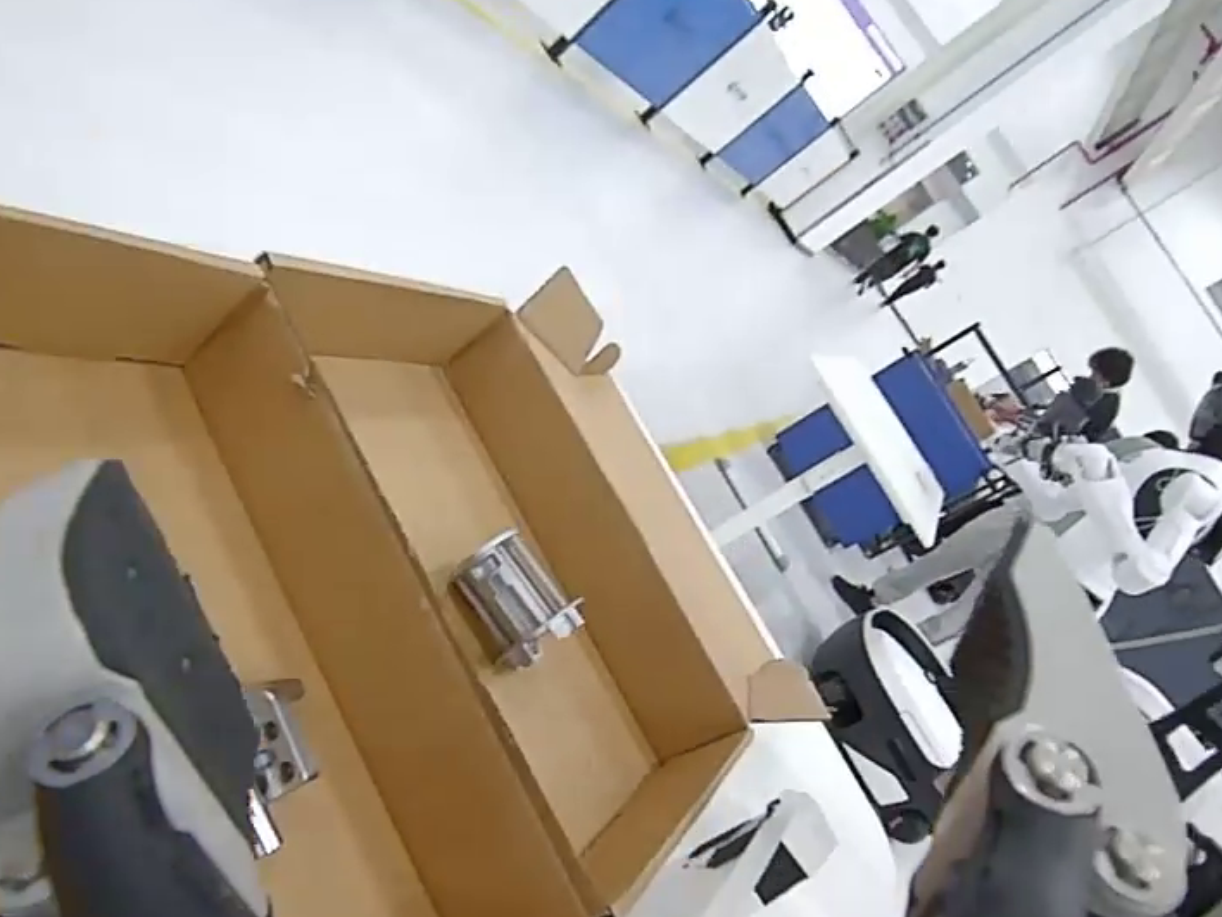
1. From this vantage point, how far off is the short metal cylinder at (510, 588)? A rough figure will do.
Approximately 43 cm
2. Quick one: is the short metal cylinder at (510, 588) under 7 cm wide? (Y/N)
Y
